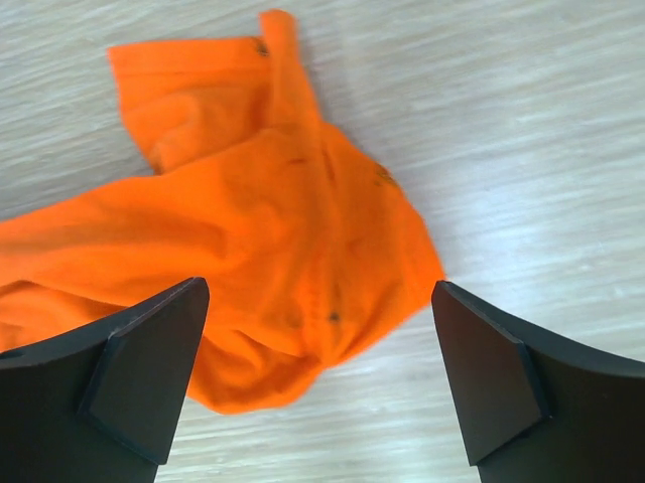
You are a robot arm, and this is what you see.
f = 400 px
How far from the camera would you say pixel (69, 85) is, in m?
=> 0.268
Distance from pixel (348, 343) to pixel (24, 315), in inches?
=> 8.5
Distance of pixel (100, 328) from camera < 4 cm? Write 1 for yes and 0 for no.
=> 0
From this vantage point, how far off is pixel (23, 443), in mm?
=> 63
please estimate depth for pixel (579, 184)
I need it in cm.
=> 23.6
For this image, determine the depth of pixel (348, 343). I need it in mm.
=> 243
